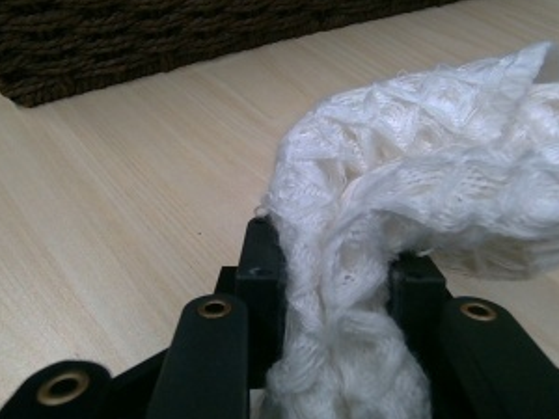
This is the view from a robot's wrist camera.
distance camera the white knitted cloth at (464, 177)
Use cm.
approximately 7.8 cm
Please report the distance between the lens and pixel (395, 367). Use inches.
approximately 2.8 in
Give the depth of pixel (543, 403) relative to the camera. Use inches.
approximately 1.9 in
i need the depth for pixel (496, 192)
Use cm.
approximately 7.5 cm
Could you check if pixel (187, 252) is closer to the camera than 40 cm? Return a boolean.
true
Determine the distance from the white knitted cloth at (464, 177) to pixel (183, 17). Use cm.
approximately 19.8 cm
